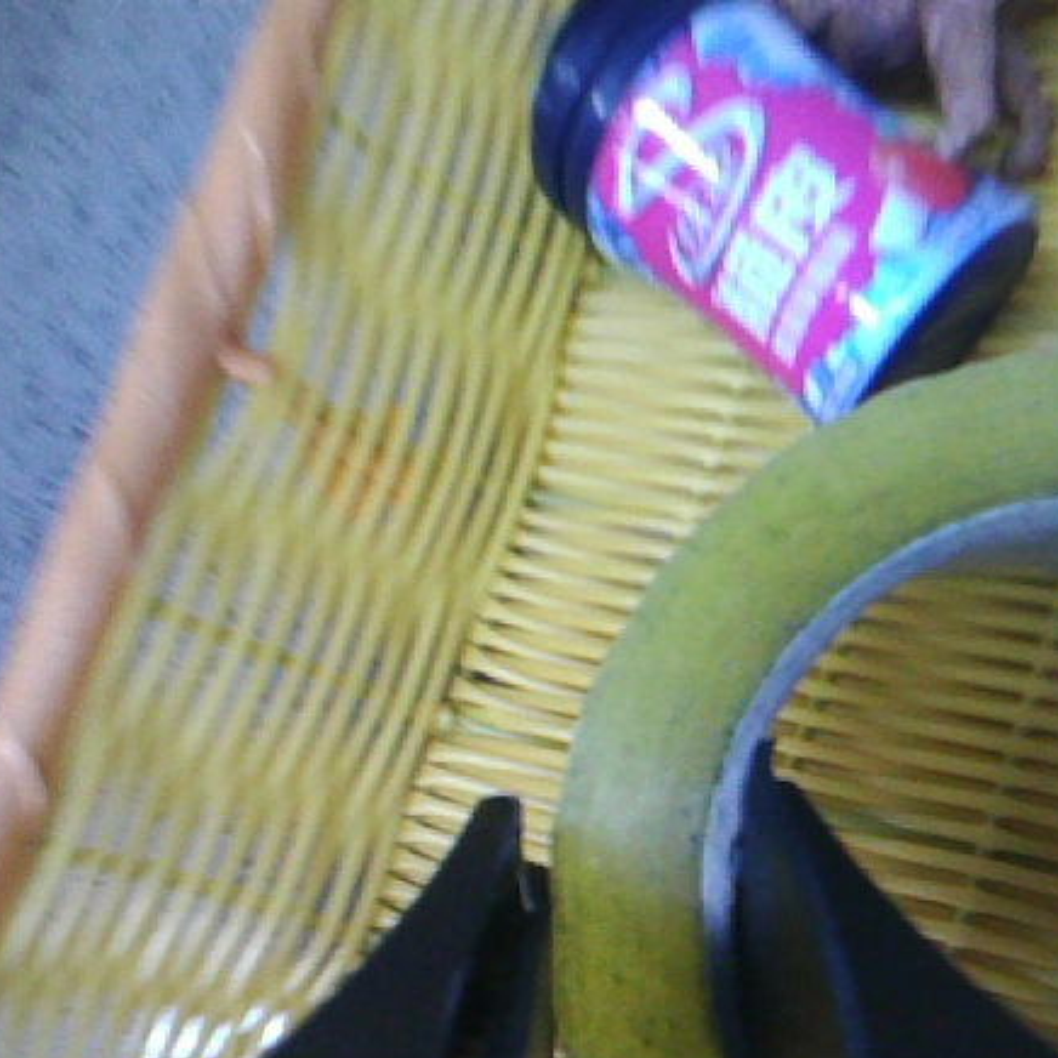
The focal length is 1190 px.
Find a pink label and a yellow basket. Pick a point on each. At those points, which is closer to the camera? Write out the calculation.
Pink label: pixel (753, 183), depth ≈ 19.4 cm
Yellow basket: pixel (408, 447), depth ≈ 21.6 cm
Comparison: 19.4 < 21.6
Closer: pink label
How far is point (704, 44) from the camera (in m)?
0.20
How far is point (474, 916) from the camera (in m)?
0.09
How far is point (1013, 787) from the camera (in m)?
0.20
